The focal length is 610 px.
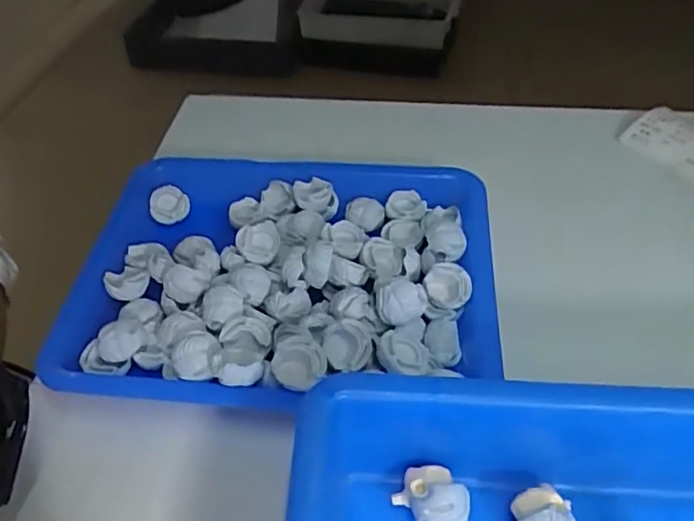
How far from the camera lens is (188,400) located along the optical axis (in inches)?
10.78

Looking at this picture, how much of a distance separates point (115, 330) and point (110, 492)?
0.074 meters

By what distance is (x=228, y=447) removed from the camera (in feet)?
0.877

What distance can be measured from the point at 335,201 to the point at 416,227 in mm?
50

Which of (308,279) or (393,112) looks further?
(393,112)

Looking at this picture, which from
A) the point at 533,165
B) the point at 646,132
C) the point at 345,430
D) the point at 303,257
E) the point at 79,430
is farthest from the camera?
the point at 533,165

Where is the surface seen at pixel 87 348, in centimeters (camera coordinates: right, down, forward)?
(-12.8, 4.4, 29.5)

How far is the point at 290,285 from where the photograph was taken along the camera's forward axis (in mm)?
315

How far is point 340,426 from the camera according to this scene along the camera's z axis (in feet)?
0.781

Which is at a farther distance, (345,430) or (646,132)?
(646,132)

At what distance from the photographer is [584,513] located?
253mm

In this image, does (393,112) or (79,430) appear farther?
(393,112)

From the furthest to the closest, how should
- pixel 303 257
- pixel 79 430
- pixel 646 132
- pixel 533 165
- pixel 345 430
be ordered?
pixel 533 165, pixel 646 132, pixel 303 257, pixel 79 430, pixel 345 430

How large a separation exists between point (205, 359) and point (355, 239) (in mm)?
103

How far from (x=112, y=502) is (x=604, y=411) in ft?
0.666

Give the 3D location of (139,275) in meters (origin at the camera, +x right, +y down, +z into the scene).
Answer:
(-0.113, 0.008, 0.325)

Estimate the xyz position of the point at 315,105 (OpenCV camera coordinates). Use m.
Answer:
(-0.026, -0.125, 0.486)

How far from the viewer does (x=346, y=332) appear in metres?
0.283

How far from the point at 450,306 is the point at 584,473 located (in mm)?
96

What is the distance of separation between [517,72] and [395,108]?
0.385 feet

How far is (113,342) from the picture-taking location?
29.0 centimetres

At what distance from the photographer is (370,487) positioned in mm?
258

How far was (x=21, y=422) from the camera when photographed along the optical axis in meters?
0.240
